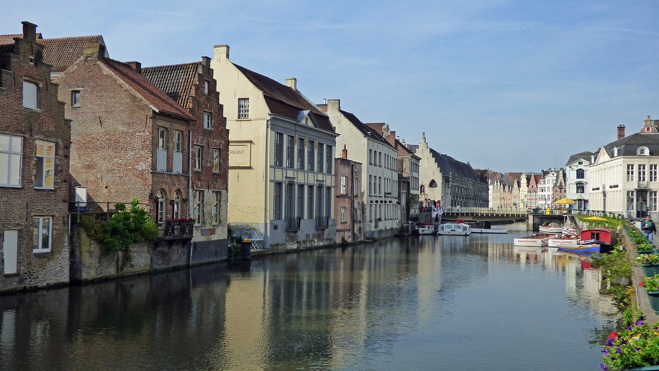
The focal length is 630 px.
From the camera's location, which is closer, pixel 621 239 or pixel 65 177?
pixel 65 177

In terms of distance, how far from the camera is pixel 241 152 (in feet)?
146

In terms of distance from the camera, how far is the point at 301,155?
50.3 metres

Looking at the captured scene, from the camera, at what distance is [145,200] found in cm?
3134

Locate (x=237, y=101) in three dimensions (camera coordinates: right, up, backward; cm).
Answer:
(-659, 596, -4519)

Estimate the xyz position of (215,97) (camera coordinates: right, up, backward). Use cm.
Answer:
(-685, 530, -3809)

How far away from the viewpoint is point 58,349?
15445 millimetres

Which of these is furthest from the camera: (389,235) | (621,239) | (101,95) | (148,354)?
(389,235)

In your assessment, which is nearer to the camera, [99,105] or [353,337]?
[353,337]

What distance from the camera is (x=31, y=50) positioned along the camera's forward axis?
24188 mm

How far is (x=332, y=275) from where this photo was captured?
3284cm

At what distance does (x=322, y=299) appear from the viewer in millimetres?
24234

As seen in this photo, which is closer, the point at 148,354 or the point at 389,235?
the point at 148,354

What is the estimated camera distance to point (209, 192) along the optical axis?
37.0 m

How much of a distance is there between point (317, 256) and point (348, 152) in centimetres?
2643

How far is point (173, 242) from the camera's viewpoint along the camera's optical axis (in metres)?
32.8

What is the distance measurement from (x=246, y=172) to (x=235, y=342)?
28.3m

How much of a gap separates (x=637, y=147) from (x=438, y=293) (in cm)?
5664

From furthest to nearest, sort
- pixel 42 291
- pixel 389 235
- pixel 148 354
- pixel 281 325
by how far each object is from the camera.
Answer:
pixel 389 235, pixel 42 291, pixel 281 325, pixel 148 354

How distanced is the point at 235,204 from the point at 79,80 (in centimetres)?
1528

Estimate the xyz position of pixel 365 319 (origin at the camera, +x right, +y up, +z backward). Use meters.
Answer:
(1.15, -4.29, -20.34)

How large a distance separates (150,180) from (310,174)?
2152 cm

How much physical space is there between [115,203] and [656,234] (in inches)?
1573
